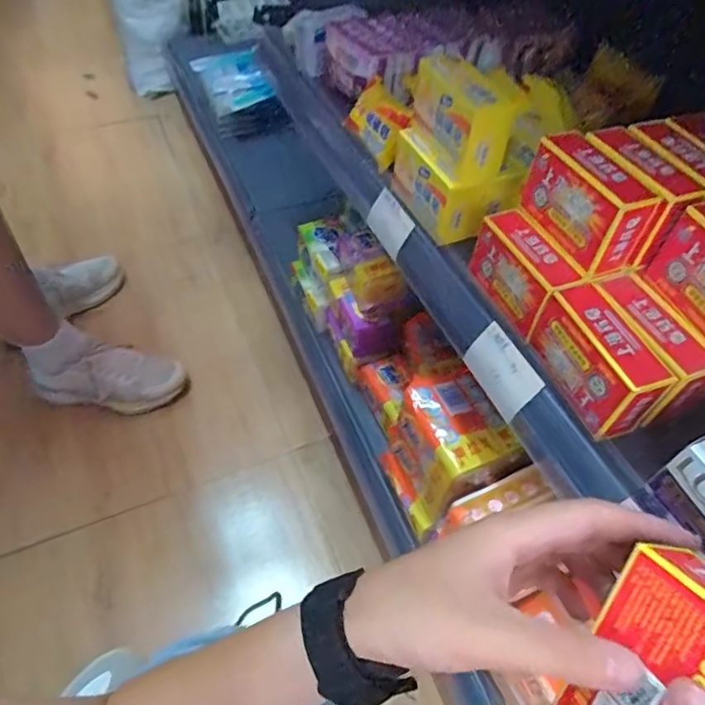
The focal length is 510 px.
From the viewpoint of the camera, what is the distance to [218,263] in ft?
3.699

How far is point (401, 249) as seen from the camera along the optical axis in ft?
1.693

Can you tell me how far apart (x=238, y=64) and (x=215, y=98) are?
9.6 centimetres

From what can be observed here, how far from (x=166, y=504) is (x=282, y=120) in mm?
811

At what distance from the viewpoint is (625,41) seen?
0.599 m

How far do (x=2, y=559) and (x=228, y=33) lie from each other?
4.686 ft

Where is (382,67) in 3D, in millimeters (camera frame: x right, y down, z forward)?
(34, -323, 582)

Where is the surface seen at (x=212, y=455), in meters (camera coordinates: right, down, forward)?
(-0.243, 0.178, 0.889)

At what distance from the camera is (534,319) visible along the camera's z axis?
381 millimetres

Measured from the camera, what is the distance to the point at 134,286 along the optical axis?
43.29 inches

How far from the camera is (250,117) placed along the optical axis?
1143 mm

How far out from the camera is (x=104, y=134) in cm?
152.3

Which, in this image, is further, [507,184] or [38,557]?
[38,557]

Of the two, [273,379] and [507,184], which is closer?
[507,184]

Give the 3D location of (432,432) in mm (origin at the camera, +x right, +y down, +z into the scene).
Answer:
(80, 80, 513)

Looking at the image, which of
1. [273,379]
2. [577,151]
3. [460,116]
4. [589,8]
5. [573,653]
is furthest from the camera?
[273,379]

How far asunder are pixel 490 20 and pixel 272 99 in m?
0.613

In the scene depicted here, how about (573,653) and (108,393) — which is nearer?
(573,653)

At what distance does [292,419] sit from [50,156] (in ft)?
3.694

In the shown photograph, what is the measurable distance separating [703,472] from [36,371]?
898 millimetres

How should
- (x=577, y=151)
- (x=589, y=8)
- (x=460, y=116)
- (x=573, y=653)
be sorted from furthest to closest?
(x=589, y=8) → (x=460, y=116) → (x=577, y=151) → (x=573, y=653)

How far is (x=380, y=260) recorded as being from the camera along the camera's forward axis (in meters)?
0.663

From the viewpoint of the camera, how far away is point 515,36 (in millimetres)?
631
